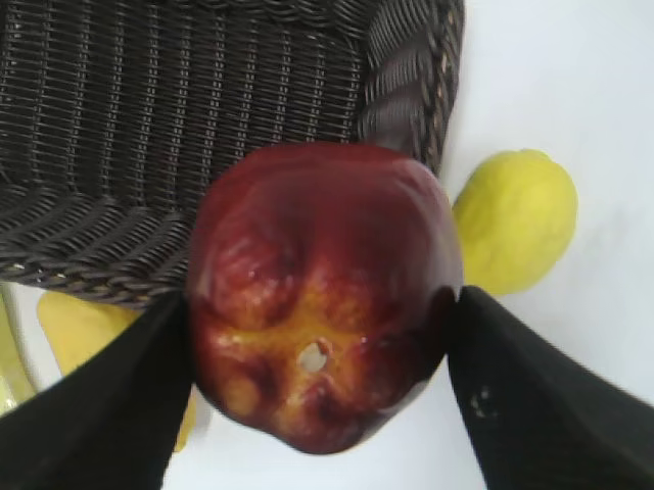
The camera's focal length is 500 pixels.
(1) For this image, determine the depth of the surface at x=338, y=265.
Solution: Around 0.091 m
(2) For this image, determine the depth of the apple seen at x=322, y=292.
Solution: Around 0.090 m
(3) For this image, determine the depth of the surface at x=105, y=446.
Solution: Around 0.070 m
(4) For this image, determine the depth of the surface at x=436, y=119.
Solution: Around 0.201 m
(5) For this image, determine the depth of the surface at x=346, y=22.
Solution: Around 0.277 m
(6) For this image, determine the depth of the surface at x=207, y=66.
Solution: Around 0.293 m
